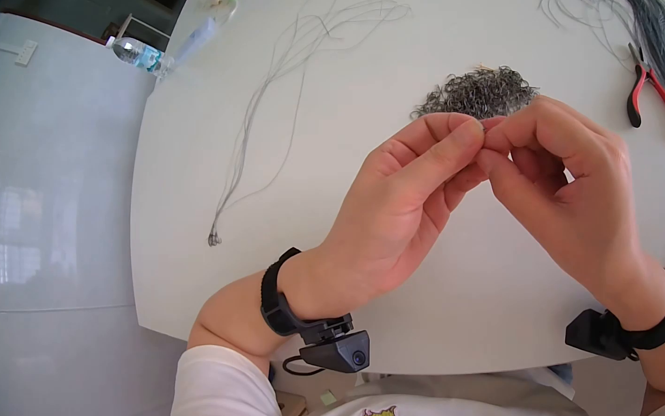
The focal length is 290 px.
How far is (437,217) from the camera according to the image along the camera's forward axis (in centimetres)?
19.0

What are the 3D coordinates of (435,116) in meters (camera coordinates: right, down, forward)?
(0.062, -0.058, 0.164)

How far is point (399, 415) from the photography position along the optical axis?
0.626 ft

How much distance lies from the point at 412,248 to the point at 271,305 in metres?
0.115

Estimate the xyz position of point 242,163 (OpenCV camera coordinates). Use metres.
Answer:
(-0.126, -0.062, 0.380)

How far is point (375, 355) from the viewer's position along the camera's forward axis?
0.251 m

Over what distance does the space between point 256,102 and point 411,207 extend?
0.316m

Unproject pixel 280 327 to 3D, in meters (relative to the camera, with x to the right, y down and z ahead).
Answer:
(-0.042, 0.089, 0.203)

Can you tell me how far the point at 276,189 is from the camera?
0.344m

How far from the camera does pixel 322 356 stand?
21.4 centimetres

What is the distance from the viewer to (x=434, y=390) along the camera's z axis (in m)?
0.263

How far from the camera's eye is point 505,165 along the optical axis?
126 mm

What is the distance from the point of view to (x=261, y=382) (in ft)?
0.752

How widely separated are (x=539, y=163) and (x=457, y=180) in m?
0.066

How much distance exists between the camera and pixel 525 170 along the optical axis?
0.126 metres
